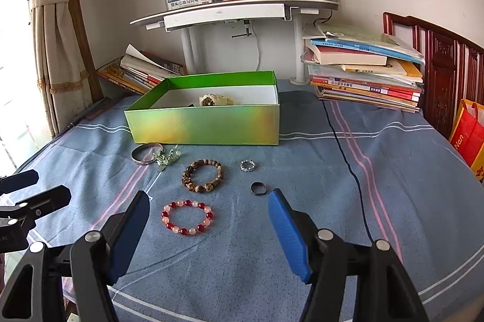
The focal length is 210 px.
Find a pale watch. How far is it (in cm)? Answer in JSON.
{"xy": [215, 100], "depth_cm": 46.1}
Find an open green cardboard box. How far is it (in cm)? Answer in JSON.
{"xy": [206, 125], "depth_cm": 34.8}
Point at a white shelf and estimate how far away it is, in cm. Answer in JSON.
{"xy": [231, 12], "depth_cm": 35.3}
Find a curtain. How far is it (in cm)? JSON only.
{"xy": [50, 27], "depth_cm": 39.7}
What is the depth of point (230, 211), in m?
0.244
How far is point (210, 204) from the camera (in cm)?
25.8
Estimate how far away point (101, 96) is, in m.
0.655
